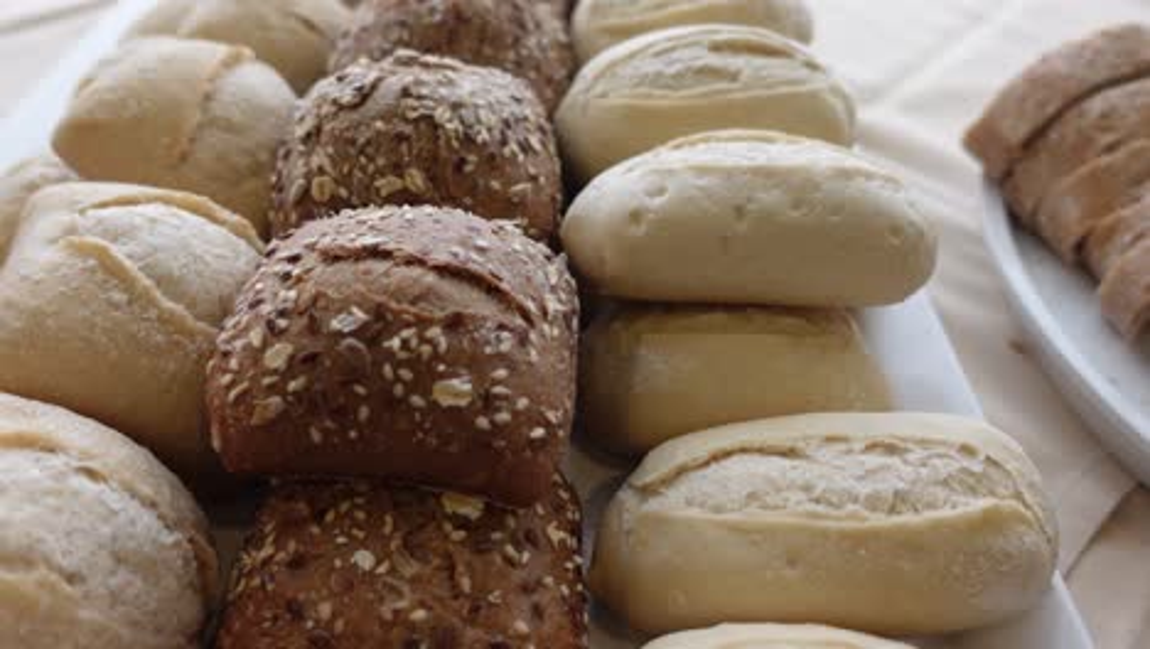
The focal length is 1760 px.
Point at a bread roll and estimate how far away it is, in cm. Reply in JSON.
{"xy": [831, 527], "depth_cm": 37.4}
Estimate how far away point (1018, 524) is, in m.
0.380
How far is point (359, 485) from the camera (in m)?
0.382
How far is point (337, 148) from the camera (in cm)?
44.0
